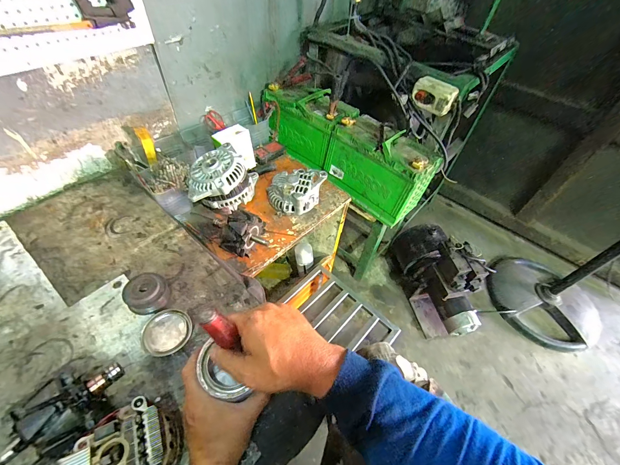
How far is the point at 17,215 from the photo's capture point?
606 mm

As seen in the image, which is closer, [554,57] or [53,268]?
[53,268]

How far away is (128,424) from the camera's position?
1.008ft

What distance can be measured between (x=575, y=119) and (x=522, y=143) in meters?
0.209

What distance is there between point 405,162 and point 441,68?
272mm

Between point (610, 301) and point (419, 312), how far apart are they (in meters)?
0.905

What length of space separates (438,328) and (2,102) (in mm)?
1364

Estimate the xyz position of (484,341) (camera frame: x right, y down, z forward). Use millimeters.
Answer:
(665, 415, 1057)

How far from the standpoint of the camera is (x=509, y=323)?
110.9 cm

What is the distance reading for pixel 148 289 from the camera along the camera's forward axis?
48.5 centimetres

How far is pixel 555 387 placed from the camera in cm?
98.7

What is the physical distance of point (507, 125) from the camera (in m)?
1.188

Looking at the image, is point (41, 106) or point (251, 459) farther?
point (41, 106)

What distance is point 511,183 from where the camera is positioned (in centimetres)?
131.7

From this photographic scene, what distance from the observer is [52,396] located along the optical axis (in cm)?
33.0

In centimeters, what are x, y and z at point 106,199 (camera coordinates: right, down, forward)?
(-48.0, -7.8, 65.4)

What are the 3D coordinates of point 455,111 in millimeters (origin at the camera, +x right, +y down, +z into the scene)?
(392, -325, 745)

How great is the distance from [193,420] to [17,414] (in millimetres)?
202

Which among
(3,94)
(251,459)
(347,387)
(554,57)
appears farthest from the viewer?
(554,57)

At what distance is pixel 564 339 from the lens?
1.077 m

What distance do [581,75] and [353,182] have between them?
2.785 ft

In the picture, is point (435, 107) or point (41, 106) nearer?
point (41, 106)

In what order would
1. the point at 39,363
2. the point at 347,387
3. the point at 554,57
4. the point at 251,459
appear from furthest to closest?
the point at 554,57 → the point at 39,363 → the point at 251,459 → the point at 347,387
